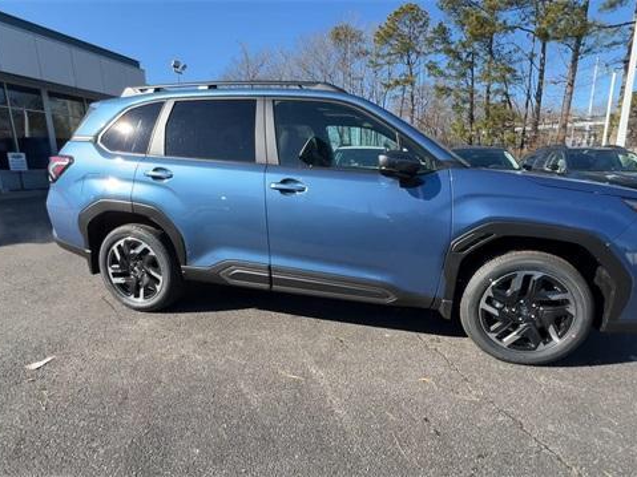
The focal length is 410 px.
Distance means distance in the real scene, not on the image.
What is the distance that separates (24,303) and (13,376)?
5.12 feet

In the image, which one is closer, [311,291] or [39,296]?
[311,291]

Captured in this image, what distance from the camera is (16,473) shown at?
2003 millimetres

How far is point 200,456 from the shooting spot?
2.08 m

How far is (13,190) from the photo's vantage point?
15.0 metres

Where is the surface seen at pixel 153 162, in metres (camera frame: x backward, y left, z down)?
(-3.51, 1.35, -0.63)

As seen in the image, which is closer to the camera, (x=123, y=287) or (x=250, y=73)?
(x=123, y=287)

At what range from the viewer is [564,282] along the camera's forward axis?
2.68m

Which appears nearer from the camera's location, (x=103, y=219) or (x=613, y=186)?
(x=613, y=186)

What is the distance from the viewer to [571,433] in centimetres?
218

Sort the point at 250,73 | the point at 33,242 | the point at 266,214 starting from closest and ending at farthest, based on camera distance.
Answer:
the point at 266,214
the point at 33,242
the point at 250,73

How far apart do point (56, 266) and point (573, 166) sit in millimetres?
8410

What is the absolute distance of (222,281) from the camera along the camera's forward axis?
137 inches

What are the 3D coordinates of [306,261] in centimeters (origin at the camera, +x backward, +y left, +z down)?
(-316, 9, 17)

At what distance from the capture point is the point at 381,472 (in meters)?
1.95

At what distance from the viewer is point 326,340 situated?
3.25m

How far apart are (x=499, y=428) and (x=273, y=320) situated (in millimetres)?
1984

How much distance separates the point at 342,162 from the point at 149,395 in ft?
6.58

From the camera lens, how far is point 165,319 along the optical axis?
12.1 ft

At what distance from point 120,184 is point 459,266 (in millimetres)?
2839

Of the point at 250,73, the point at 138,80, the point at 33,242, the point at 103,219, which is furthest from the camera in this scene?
the point at 250,73

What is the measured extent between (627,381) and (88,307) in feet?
14.4

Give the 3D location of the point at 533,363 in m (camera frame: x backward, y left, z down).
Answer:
(-2.82, -1.52, 0.88)
